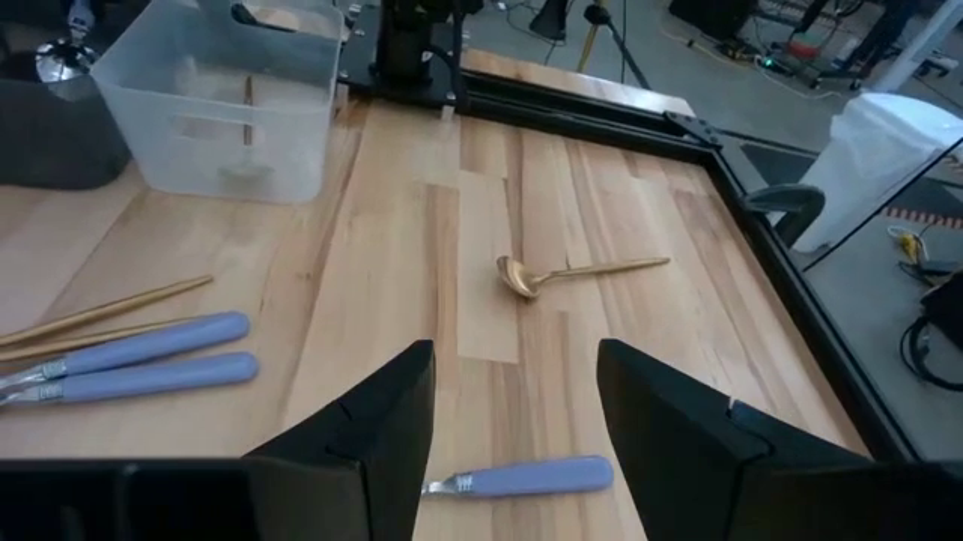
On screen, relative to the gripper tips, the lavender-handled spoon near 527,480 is lower.
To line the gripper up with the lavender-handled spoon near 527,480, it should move 15 mm right and 138 mm down.
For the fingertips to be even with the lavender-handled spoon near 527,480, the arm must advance 107 mm.
